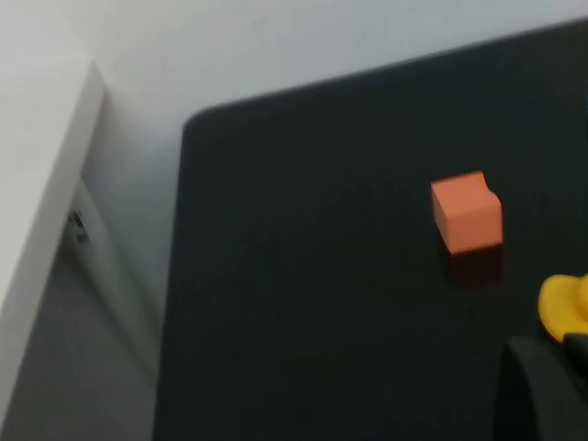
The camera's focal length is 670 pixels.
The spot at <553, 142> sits 552 millimeters from the camera.
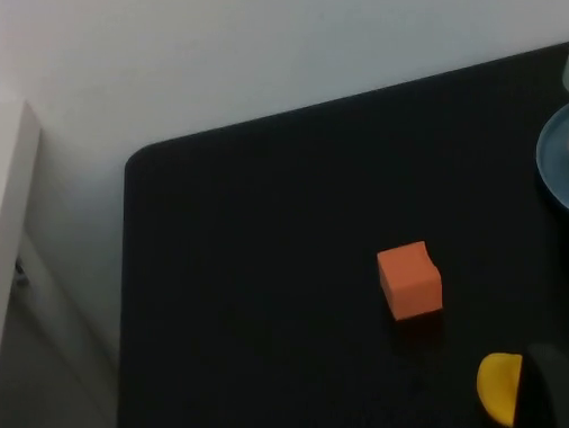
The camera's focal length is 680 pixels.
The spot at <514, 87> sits 699 millimeters from the camera.
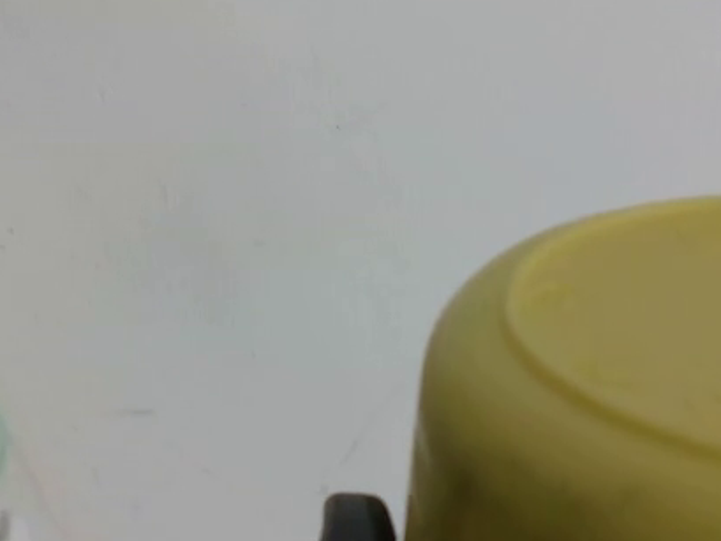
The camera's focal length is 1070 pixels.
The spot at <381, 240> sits 699 millimeters from the camera.
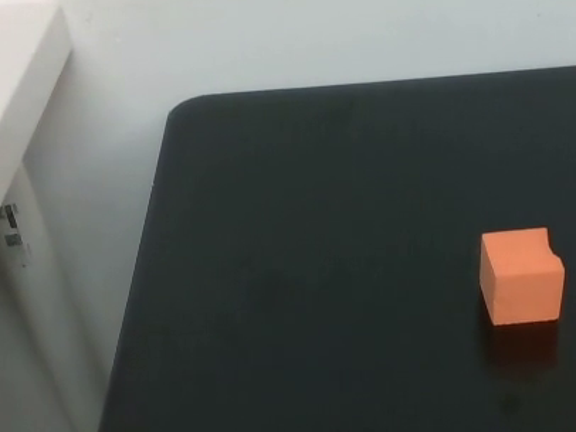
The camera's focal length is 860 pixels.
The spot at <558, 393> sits 428 millimeters from the camera.
